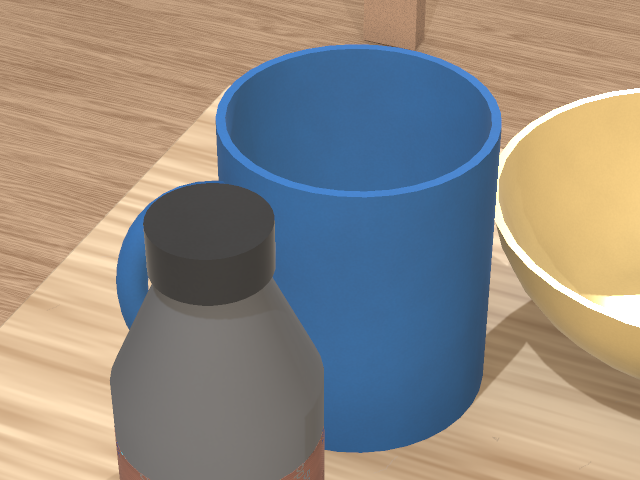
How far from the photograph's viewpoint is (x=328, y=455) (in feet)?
1.728

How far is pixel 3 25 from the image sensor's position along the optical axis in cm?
253.3

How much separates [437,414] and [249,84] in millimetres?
123

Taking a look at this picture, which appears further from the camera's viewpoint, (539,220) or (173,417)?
(539,220)

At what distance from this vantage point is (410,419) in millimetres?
523

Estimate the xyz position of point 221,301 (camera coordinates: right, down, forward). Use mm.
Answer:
(-22, 14, 366)

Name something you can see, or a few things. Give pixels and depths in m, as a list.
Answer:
- mug (368, 250): 0.479 m

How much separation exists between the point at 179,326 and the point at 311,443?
4.8 centimetres

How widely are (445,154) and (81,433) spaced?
15.2 centimetres

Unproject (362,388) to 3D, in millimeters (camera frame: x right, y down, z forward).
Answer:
(13, 47, 511)

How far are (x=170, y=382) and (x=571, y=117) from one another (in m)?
0.268

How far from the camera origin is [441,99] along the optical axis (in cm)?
53.5

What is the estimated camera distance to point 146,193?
64.6cm

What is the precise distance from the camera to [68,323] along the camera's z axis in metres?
0.581

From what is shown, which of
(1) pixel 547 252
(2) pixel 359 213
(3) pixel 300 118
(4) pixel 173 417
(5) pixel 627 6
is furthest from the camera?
(5) pixel 627 6

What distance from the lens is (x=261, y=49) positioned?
2.470 m

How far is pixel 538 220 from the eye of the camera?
58.8 centimetres

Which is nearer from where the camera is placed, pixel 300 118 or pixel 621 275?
pixel 300 118
